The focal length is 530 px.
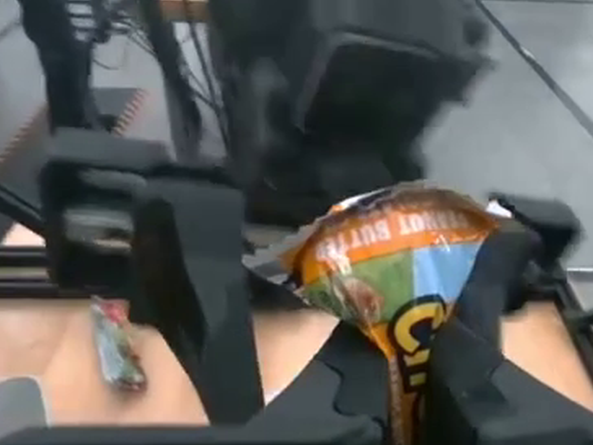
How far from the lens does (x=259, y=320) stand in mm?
618

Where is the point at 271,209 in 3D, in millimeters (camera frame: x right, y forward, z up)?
(-8, 189, 5)

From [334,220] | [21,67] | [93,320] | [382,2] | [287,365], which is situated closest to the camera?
[334,220]

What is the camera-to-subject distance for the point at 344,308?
0.284ft

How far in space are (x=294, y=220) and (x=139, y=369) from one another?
416mm

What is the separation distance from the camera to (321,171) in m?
0.189

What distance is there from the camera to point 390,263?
3.36 inches

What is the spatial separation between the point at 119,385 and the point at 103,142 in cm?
44.0

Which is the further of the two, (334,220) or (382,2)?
(382,2)

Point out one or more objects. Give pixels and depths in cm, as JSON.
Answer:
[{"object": "blue-and-orange granola bar", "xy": [393, 263], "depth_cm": 8.5}]

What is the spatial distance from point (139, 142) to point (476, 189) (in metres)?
2.418

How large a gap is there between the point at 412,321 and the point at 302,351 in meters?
0.512

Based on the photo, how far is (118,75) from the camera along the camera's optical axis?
10.786ft

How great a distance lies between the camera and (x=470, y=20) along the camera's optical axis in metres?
0.176

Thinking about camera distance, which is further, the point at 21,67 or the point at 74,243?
the point at 21,67

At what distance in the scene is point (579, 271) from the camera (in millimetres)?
1939

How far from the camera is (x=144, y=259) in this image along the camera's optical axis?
16.8cm

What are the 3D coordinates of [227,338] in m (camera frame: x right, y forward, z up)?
(-0.018, 0.138, -0.030)
